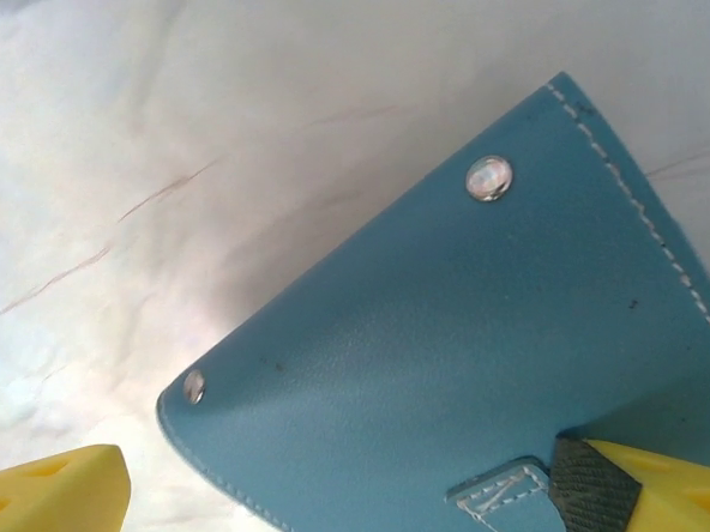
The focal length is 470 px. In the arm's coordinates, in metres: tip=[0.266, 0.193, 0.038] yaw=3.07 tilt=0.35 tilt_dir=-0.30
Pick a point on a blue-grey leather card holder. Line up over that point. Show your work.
Blue-grey leather card holder: at (438, 360)
Going straight down, the gripper lands at: (355, 442)
Gap right in the picture ≈ 0.016 m
Gap up in the picture ≈ 0.021 m
Picture right, in the arm's axes = (cos(yaw), sin(yaw)) = (cos(3.07), sin(3.07)) = (-0.997, 0.072)
Picture up, in the arm's axes = (-sin(yaw), cos(yaw)) = (-0.072, -0.997)
Move = gap right · picture right + gap up · picture up = 0.016 · (-0.997, 0.072) + 0.021 · (-0.072, -0.997) = (-0.017, -0.020) m
Target = tip + move = (0.266, 0.193) + (-0.017, -0.020) = (0.249, 0.173) m
Length of the move = √((-0.017)² + (-0.020)²) = 0.026 m
Lined up before the move (within 0.02 m)? 0.026 ≥ 0.02, so no
